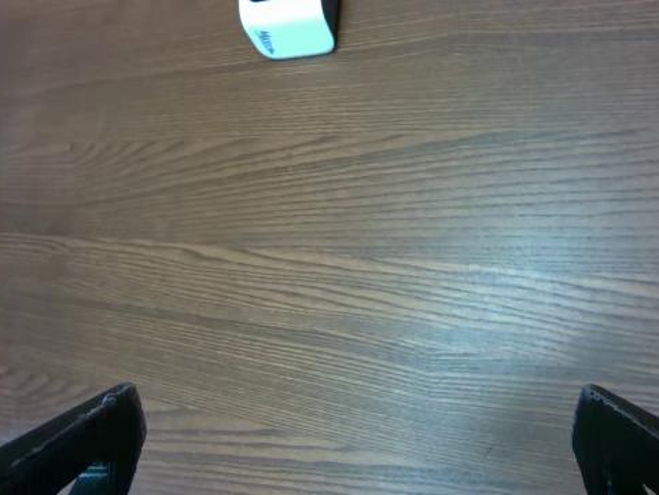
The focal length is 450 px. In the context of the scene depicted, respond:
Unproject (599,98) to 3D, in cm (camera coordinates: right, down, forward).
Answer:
(22.6, -12.5, 35.7)

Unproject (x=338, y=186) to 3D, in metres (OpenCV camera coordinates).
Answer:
(0.010, -0.060, 0.434)

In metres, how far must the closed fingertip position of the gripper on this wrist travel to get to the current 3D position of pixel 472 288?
0.295

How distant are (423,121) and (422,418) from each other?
0.264 m

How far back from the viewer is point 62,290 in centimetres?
54.8

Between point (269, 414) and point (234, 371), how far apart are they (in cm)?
5.5

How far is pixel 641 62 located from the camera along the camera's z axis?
350mm

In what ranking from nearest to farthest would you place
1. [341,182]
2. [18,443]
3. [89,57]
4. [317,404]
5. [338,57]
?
[18,443] < [317,404] < [341,182] < [338,57] < [89,57]

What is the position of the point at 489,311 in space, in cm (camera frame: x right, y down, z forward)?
(13.2, 5.2, 35.8)

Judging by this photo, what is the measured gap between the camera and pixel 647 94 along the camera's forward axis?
34.4 centimetres

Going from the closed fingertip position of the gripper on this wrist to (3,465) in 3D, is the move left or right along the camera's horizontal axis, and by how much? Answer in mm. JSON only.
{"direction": "left", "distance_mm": 50}

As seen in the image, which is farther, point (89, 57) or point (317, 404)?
point (89, 57)

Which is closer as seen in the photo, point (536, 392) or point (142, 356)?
point (536, 392)

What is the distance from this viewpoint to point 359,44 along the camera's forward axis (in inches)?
18.05

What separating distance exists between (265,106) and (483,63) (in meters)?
0.230

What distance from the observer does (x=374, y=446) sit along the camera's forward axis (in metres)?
0.373

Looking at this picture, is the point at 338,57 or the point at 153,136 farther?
the point at 153,136

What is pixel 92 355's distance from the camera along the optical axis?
510 mm

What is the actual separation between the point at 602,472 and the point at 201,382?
41.9cm

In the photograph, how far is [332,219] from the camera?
430 mm

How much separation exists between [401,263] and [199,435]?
0.257 m

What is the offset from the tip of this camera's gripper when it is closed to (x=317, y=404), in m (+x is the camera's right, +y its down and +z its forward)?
(-0.015, 0.106, 0.303)

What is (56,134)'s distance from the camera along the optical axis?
613 millimetres

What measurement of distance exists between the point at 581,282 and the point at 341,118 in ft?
0.878

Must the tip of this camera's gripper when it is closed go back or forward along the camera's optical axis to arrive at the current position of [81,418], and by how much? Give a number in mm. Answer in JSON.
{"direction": "back", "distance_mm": 17}

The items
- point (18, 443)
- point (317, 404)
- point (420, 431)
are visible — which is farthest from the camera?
point (317, 404)

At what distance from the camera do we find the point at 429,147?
0.406 metres
